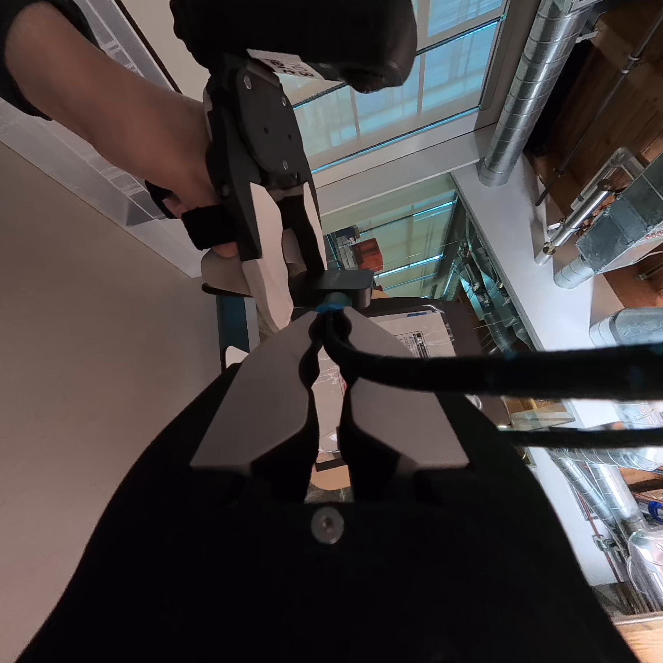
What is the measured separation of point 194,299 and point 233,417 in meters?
0.471

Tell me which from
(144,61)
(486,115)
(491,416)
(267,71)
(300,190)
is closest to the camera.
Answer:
(267,71)

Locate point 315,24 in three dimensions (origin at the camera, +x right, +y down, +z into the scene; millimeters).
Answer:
(-7, -137, 124)

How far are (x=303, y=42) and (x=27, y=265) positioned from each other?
0.990 ft

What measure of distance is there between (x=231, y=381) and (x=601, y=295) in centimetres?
348.7

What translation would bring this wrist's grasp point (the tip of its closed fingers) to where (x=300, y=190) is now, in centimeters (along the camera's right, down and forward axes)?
(-2.2, -9.7, 6.1)

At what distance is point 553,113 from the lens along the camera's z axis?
9.278ft

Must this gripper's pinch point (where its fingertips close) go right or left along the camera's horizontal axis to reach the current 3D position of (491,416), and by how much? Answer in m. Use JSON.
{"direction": "right", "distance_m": 0.316}

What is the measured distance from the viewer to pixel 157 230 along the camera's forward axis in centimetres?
38.7

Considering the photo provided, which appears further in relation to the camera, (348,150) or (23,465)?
(348,150)

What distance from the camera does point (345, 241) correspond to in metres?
3.830

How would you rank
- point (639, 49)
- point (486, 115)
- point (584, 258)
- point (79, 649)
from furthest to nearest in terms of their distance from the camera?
point (486, 115) → point (584, 258) → point (639, 49) → point (79, 649)

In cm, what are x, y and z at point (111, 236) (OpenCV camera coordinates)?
(-28.0, -12.1, 35.5)

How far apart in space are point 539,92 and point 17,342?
3349 millimetres

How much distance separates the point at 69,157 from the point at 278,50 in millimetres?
287

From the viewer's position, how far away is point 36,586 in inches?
8.00

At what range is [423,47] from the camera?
2.454m

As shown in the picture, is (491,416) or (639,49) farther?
(639,49)

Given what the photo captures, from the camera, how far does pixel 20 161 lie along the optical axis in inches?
10.74

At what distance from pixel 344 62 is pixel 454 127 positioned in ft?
12.932

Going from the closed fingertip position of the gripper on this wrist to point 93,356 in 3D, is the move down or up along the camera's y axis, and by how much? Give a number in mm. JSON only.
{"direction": "down", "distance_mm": 34}

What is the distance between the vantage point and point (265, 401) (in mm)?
80

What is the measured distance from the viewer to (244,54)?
0.469ft

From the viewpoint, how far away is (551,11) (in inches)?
71.32

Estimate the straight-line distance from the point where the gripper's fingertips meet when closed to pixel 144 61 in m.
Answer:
0.483

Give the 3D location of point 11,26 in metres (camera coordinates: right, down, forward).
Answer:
(-0.157, -0.150, 0.137)

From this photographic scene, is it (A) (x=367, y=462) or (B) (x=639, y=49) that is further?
(B) (x=639, y=49)
